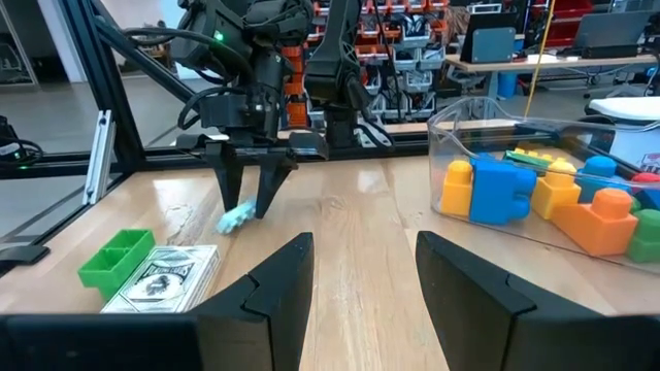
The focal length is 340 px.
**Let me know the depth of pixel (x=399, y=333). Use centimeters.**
24.9

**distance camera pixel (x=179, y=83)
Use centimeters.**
50.2

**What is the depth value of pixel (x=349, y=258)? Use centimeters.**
33.1

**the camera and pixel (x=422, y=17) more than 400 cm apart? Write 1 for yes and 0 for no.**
0

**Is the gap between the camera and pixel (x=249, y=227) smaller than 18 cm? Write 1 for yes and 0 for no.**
0

